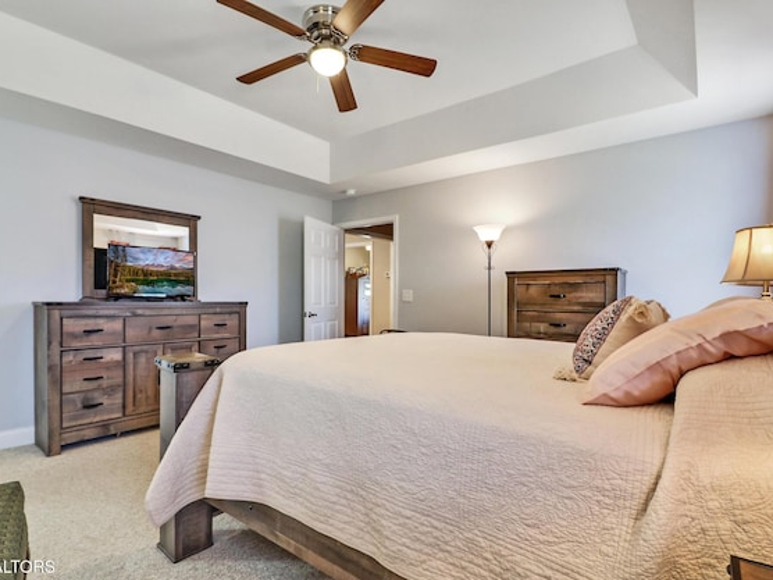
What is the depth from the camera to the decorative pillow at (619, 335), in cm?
132.1
